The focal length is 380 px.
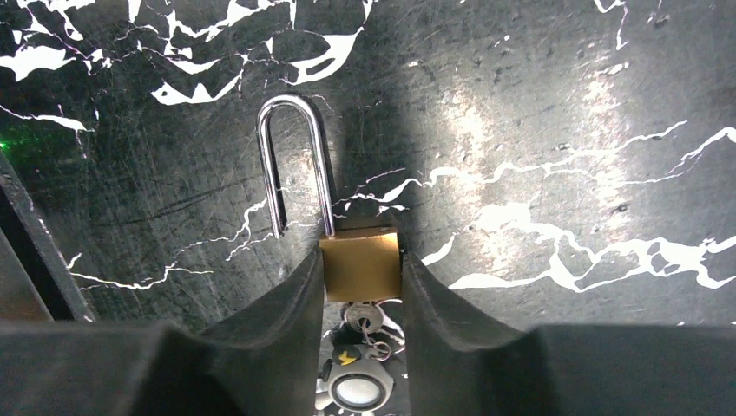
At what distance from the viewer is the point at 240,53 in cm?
13.4

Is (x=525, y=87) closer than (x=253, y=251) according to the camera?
Yes

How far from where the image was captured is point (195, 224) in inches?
6.06

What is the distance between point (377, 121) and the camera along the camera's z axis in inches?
5.43

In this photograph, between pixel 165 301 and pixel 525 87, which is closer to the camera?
pixel 525 87

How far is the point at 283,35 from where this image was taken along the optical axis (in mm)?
132

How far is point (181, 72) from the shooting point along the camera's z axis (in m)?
0.14

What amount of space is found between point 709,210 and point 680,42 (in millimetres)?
63

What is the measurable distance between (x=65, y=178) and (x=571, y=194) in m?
0.20

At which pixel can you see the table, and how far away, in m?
(564, 130), 0.135 m

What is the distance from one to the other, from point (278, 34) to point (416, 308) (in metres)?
0.10

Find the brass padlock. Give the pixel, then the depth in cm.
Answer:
(360, 270), 14.2 cm

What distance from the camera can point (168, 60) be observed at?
0.447ft

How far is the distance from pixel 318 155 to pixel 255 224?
0.04 meters

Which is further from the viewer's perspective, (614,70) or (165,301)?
(165,301)

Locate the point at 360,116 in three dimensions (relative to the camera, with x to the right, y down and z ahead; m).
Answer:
(-0.003, -0.035, 0.138)

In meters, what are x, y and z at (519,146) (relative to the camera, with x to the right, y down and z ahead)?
(0.055, -0.024, 0.137)

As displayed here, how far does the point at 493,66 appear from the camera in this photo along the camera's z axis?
13.0 cm

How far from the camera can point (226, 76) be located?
13.7 centimetres
